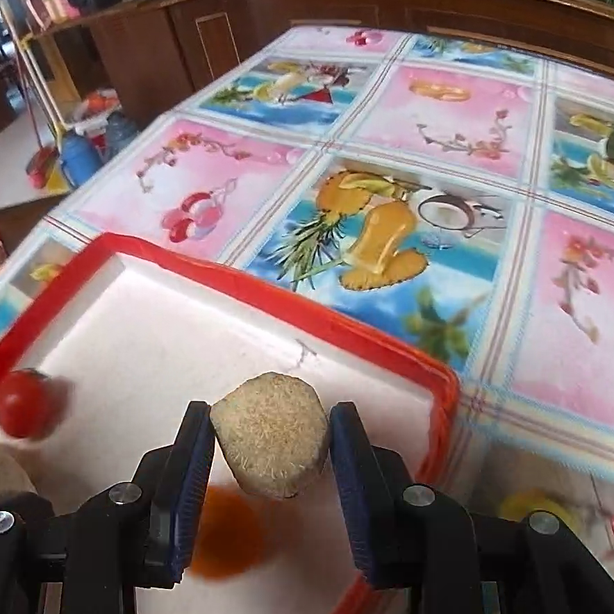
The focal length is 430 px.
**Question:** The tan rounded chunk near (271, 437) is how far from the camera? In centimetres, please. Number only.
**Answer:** 10.6

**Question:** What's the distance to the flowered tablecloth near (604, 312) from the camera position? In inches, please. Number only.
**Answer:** 6.4

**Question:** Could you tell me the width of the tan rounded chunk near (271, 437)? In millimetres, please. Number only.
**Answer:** 30

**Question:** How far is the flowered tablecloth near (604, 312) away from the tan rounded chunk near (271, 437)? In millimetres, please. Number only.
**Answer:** 178

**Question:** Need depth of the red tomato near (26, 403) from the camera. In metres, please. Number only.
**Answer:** 0.170

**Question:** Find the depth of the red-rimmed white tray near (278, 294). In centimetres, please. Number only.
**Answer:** 17.2

